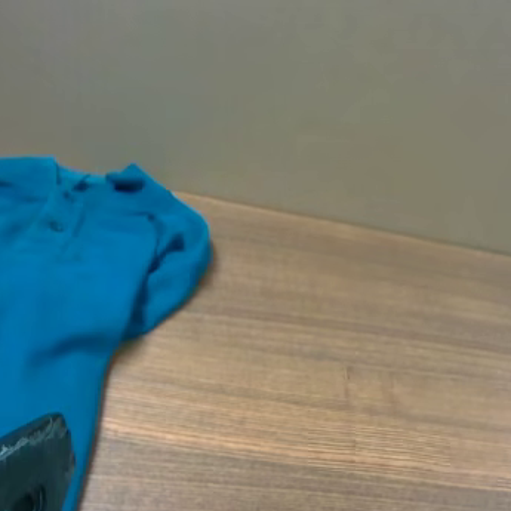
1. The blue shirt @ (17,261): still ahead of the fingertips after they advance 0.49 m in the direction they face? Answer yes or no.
no
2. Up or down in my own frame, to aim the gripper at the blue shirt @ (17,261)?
down
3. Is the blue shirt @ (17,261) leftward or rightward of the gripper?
left
